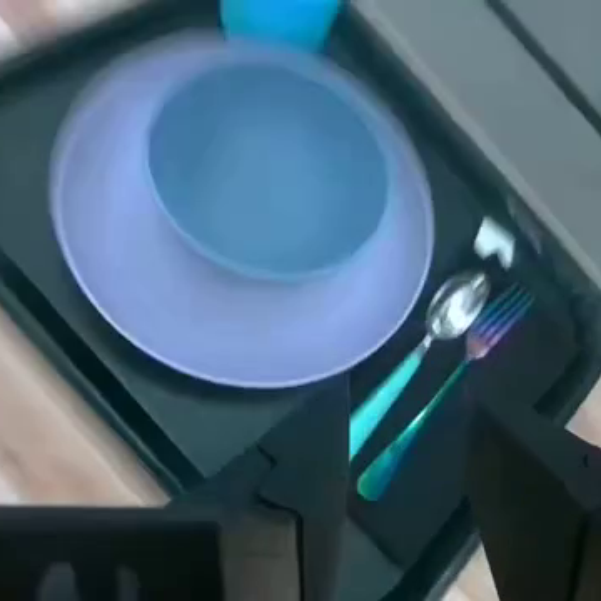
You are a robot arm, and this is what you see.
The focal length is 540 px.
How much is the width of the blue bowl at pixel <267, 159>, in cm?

14.4 cm

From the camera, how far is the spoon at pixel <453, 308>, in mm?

413 mm

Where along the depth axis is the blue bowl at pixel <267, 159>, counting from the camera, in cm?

36.1 cm

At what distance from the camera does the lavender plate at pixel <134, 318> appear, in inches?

12.4 in

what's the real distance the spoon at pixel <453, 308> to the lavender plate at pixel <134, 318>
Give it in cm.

22.6 cm

